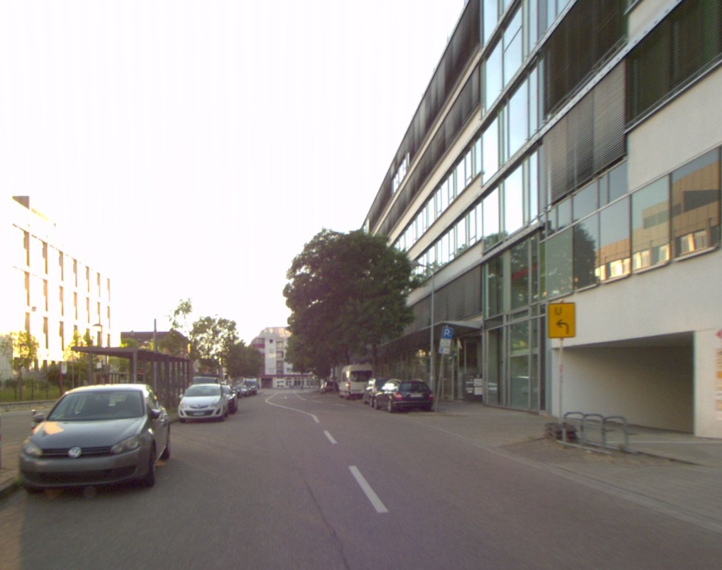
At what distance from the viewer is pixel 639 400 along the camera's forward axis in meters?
18.9

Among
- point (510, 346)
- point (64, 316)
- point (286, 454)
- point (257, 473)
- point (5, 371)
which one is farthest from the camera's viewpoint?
point (64, 316)

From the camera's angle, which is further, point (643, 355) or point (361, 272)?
point (361, 272)

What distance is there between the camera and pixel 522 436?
1284cm

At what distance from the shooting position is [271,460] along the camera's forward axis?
9.36 metres

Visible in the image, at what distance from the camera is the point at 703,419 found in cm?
1206

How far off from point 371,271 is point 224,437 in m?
17.4

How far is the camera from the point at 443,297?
101 feet

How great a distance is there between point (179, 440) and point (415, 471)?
737 centimetres

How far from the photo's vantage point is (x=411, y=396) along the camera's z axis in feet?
68.0

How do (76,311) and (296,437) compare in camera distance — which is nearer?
(296,437)

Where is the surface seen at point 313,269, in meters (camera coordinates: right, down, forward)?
(-3.25, -0.87, 32.11)

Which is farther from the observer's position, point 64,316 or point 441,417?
point 64,316

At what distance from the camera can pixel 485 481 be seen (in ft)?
24.9

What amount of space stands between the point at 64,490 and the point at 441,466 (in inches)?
240

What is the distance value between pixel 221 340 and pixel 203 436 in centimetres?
2887

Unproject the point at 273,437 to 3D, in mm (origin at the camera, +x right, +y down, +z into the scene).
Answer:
(-2490, 4190, 13208)

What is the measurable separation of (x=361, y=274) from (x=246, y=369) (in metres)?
41.7

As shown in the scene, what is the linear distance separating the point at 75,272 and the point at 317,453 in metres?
69.5

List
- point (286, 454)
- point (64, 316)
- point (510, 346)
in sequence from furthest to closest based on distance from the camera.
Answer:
point (64, 316)
point (510, 346)
point (286, 454)

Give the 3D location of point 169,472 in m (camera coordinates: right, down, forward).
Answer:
(-3.40, 3.26, 8.02)

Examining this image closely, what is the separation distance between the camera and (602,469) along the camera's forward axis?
8349mm

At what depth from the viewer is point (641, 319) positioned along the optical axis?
1449 cm
